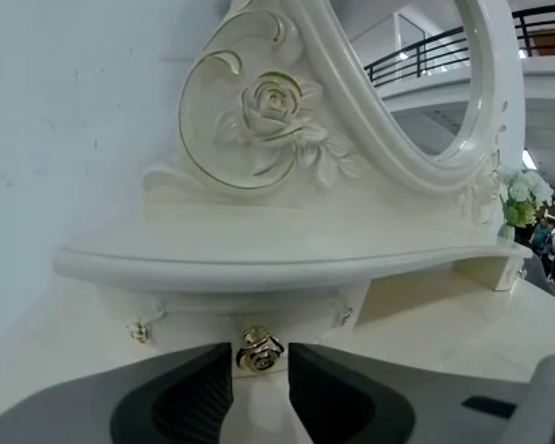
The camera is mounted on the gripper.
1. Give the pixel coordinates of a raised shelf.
292,262
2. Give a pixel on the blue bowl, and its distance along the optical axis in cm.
I'd need a view that shows the blue bowl, and this one doesn't.
